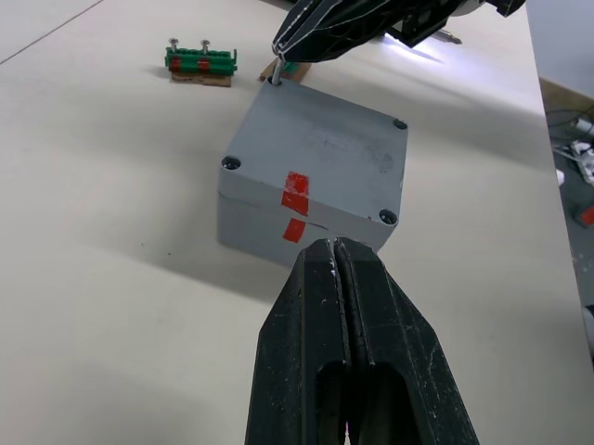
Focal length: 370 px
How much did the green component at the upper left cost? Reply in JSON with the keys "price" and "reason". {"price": null, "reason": "The price can't be told from the photo."}
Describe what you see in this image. A gray box marked with red tape sits on a pale tabletop between a black gripper in the foreground and another dark tool reaching one of its corners, with small green components behind it.
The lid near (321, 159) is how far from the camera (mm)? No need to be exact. ~148 mm
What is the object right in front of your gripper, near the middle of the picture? A gray box with a screwed-on lid
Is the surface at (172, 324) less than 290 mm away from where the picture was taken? yes
